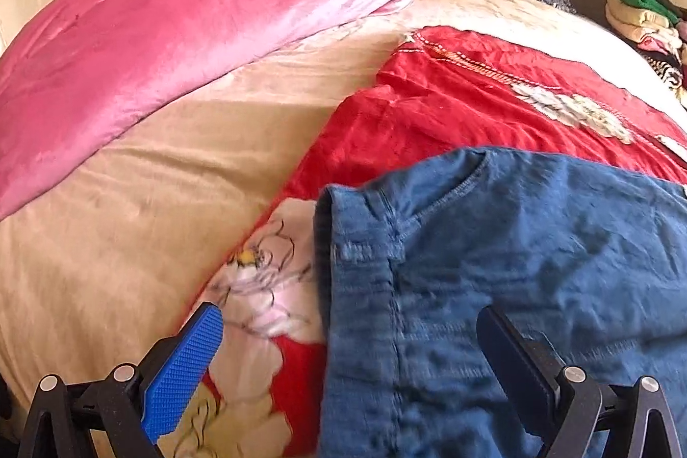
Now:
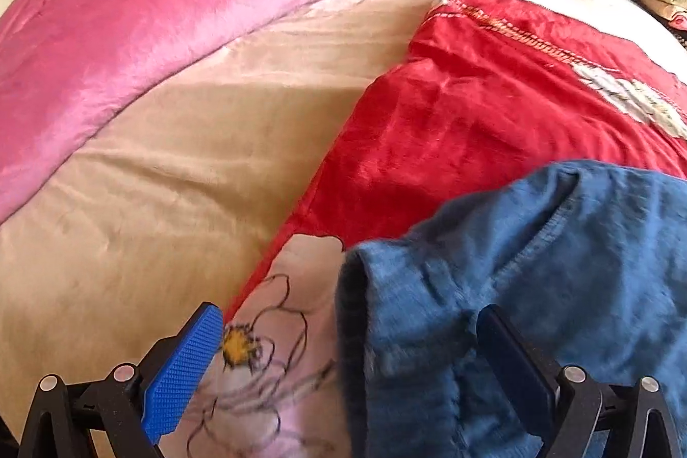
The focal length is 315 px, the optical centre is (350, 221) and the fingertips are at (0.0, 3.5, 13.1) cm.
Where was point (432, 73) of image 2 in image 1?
[387, 94]
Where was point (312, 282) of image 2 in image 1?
[298, 223]
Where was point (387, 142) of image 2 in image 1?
[351, 138]
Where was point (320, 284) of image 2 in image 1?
[304, 224]
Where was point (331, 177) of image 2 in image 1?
[313, 161]
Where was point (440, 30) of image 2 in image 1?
[401, 62]
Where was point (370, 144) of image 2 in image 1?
[339, 139]
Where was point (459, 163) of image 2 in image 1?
[401, 152]
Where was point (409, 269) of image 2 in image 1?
[357, 195]
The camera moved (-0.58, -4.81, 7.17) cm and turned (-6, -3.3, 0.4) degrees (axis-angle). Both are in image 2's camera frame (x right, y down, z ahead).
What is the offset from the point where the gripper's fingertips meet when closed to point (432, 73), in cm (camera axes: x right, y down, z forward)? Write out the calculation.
Same point in image 1: (387, 94)
Lens distortion: too large to triangulate
Estimated depth ≈ 18.5 cm
Right of the camera ≈ 5.4 cm
Down from the camera ≈ -9.7 cm
From the fingertips = (right, down, depth) − fingertips = (5.4, -9.7, 18.5) − (0.0, 3.5, 13.1) = (5.4, -13.2, 5.4) cm
If I closed now, would that point be between the fingertips? no
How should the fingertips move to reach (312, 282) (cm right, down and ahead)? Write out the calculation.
Same point in image 1: (298, 223)
Lens distortion: small
With the camera's turn undone = (298, 223) rotated by (6, 3.3, -0.4) degrees = (316, 190)
Shift in y = 190 − 282 = -92 px
Pixels from centre = 190 − 221 = -31 px
Depth = (focal length × move down − pixels from centre × move ahead) ÷ shift = (315 × (-4.81) − (-31) × 7.17) ÷ (-92) = (-1515.15 − (-222.27)) ÷ (-92) = -1292.88 ÷ (-92) = 14.1 cm
Right of the camera = (x − centre x) × depth ÷ focal length = (312 − 350) × 14.1 ÷ 315 = -1.7 cm
Down from the camera = (y − centre y) × depth ÷ focal length = (282 − 221) × 14.1 ÷ 315 = 2.7 cm
From the fingertips = (right, down, depth) − fingertips = (-1.7, 2.7, 14.1) − (0.0, 3.5, 13.1) = (-1.7, -0.8, 1.0) cm
If I closed now, would that point be between the fingertips? maybe
